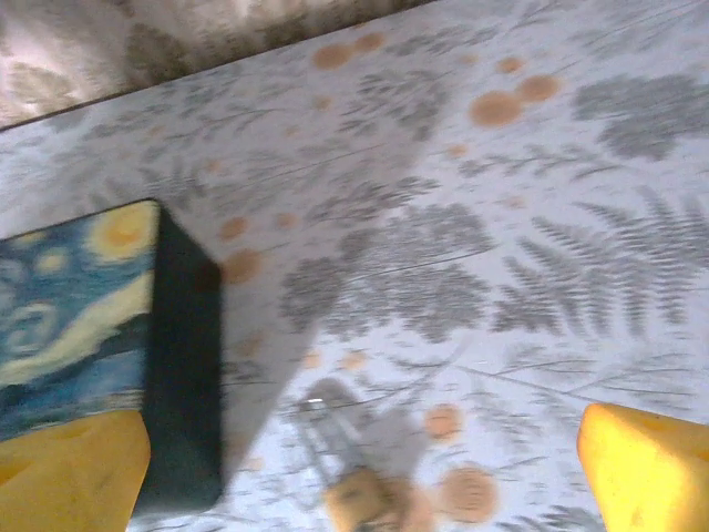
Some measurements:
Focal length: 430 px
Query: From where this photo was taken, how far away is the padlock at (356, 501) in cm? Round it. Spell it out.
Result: Twenty-three centimetres
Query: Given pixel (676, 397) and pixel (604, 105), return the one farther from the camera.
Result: Pixel (604, 105)
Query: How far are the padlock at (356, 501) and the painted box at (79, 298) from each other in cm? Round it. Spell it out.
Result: Nineteen centimetres
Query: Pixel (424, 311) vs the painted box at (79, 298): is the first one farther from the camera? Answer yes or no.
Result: Yes
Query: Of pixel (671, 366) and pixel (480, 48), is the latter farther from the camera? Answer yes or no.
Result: Yes
